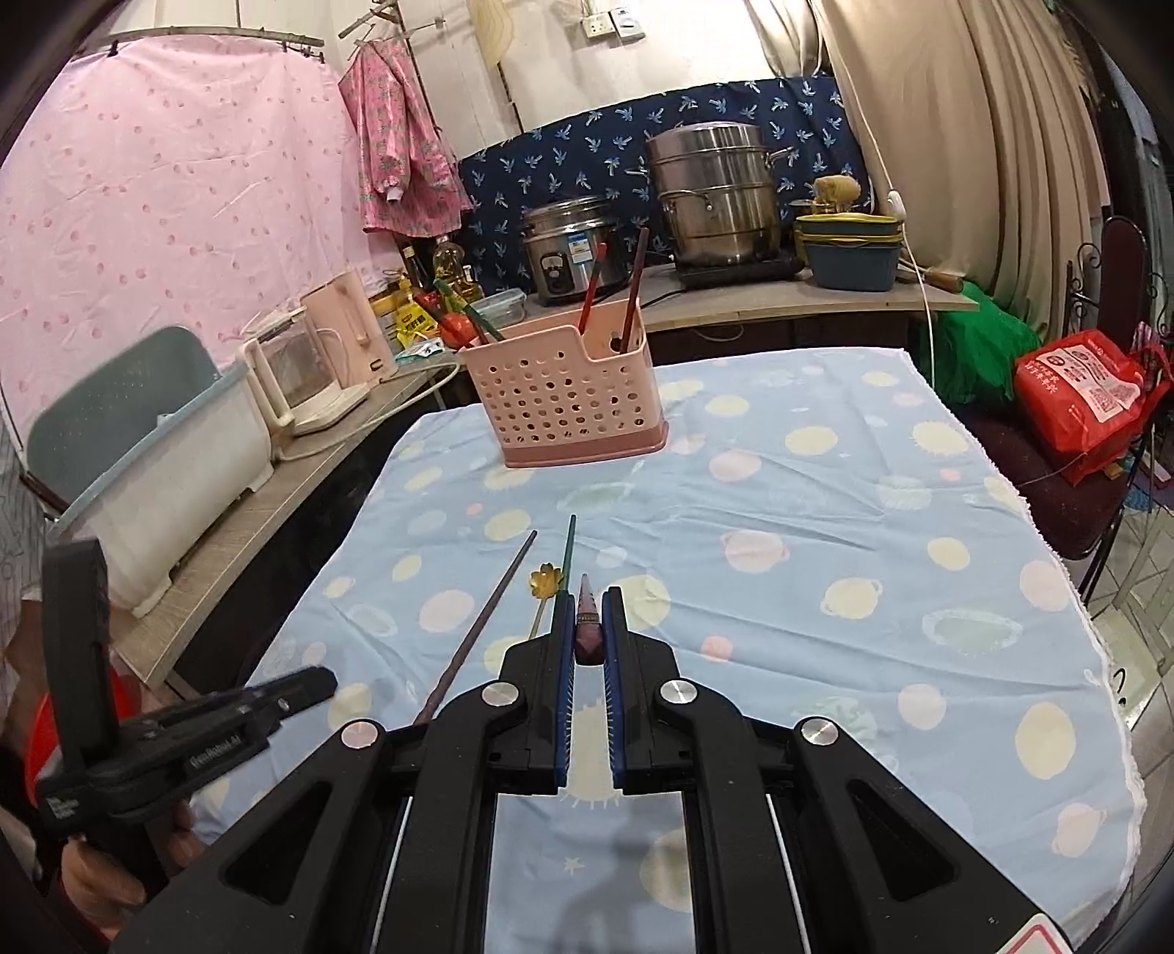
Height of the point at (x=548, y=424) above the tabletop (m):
0.043
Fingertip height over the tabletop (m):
0.130
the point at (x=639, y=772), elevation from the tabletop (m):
0.158
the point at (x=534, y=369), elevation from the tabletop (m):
0.106
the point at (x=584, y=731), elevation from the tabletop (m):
0.000
